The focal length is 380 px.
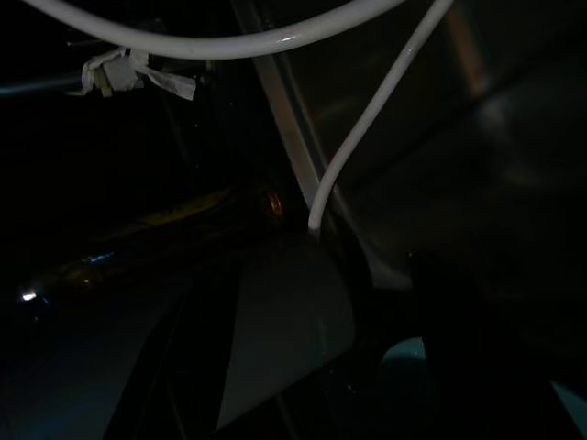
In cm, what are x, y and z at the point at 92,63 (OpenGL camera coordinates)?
(-15.6, 11.8, -28.3)

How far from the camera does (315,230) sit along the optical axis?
1.015 ft

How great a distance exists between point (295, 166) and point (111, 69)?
16.3 cm

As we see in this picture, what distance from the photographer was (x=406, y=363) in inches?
9.65

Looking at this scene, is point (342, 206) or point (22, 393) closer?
point (22, 393)

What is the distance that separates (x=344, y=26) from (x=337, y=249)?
0.187 metres

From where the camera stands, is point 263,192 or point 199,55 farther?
point 263,192

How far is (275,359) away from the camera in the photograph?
0.253m

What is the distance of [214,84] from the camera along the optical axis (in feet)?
1.136

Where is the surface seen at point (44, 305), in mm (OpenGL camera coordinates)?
(-180, -63, -264)

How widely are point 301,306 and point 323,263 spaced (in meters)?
0.041

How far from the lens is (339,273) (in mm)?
294

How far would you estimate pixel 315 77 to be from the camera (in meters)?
0.291

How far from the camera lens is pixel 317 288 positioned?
0.279 m

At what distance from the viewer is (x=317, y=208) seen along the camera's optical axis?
0.965 feet

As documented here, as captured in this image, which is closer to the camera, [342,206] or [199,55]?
[199,55]

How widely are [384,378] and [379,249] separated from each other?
92 mm

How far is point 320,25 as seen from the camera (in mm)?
171

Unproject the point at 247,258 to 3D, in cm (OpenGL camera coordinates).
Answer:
(-4.0, -3.2, -29.6)

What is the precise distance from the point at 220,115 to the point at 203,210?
0.331 ft

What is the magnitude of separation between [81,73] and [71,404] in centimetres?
23.6
